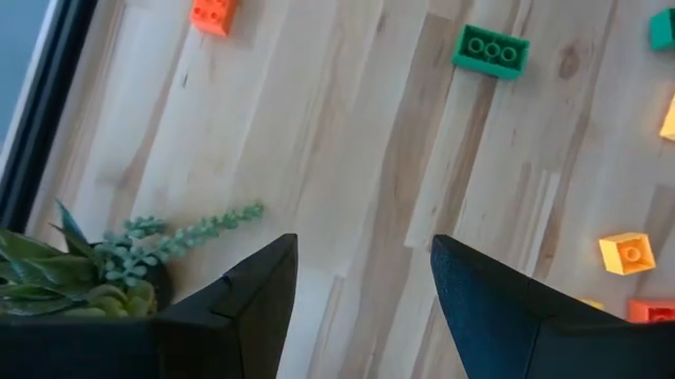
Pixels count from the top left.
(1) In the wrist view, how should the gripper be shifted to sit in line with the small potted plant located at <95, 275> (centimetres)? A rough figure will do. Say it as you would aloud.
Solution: Twenty centimetres to the left, then nine centimetres down
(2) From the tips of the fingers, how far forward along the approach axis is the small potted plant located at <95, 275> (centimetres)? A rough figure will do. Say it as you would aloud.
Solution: Twelve centimetres
